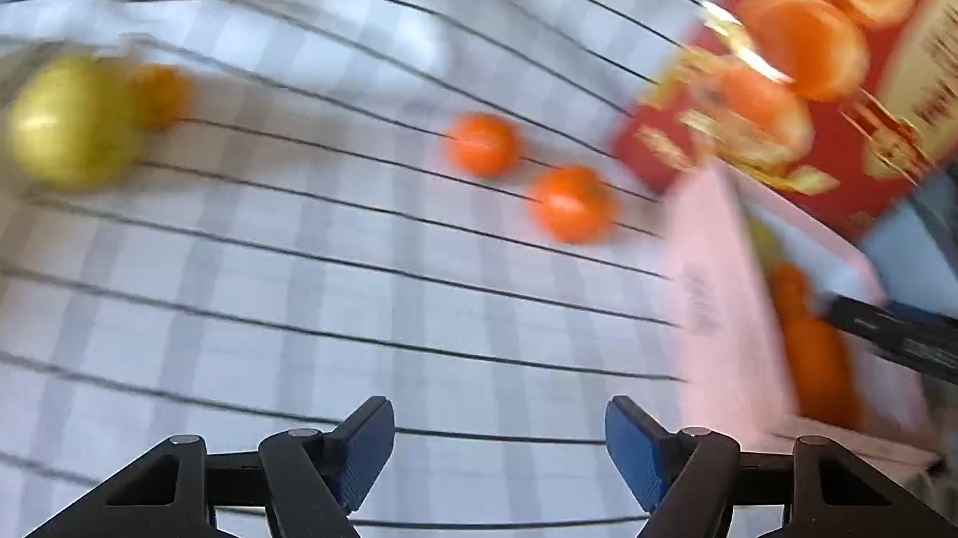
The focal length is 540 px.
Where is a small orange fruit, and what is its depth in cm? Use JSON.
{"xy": [481, 143], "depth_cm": 29.7}
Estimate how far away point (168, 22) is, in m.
0.239
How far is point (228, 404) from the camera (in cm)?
18.1
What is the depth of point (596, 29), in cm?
37.7
